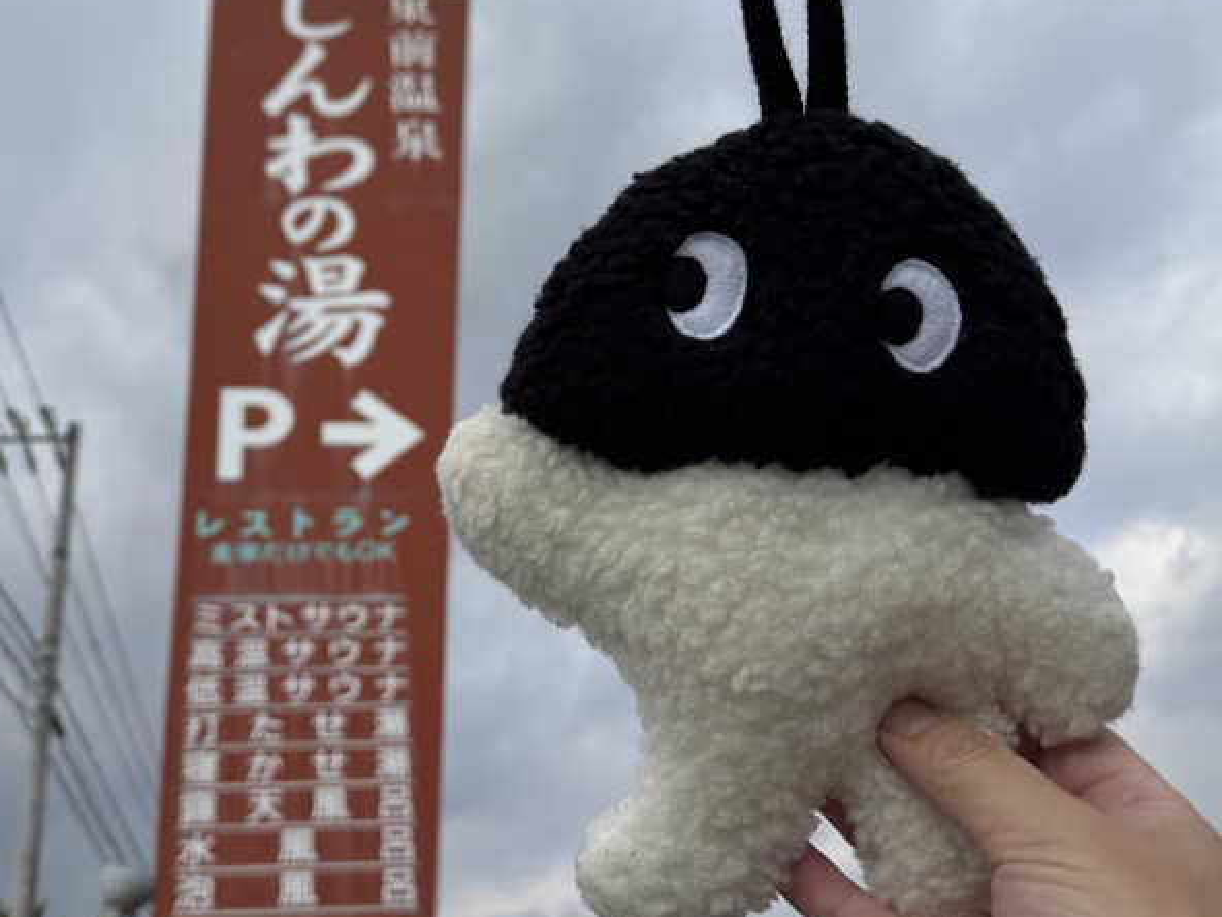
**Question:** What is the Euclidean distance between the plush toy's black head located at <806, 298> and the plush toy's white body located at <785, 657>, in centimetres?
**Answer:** approx. 8.6 cm

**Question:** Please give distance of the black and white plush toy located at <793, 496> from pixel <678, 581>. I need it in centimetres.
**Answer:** approx. 3.5 cm

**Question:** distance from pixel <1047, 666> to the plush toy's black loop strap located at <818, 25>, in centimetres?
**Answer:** approx. 17.7 cm

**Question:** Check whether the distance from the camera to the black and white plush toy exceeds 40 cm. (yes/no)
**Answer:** yes

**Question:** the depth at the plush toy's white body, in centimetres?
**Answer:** approx. 51.0 cm

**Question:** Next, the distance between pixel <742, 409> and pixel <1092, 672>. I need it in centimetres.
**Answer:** approx. 10.8 cm

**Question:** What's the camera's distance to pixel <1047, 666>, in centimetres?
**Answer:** approx. 51.9 cm

